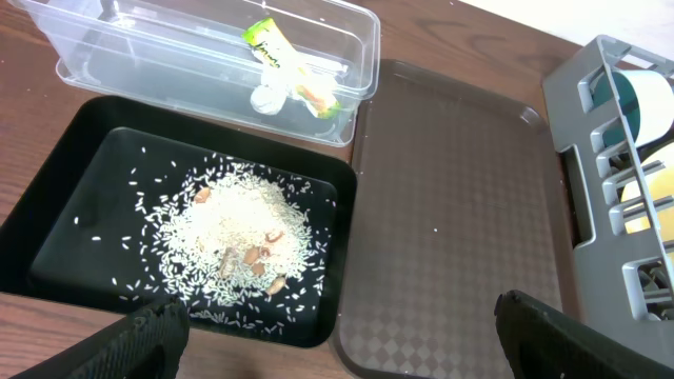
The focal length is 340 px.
**Question:** does the camera sit more than 50 centimeters from the spot at (75, 305)
Reply YES or NO.
**Answer:** NO

**Question:** does the camera sit more than 27 centimeters from the spot at (612, 87)
Reply YES or NO.
**Answer:** YES

**Question:** does the camera sit more than 71 centimeters from the spot at (332, 118)
Reply YES or NO.
**Answer:** NO

**Question:** does the camera sit more than 11 centimeters from the spot at (536, 348)
Reply YES or NO.
**Answer:** NO

**Question:** does the camera sit more than 20 centimeters from the spot at (153, 87)
Reply YES or NO.
**Answer:** YES

**Question:** does the camera sit more than 50 centimeters from the spot at (68, 319)
Reply YES or NO.
**Answer:** NO

**Question:** Depth of the spot at (309, 363) from the viewer (centimeters)?
**Answer:** 30.9 centimeters

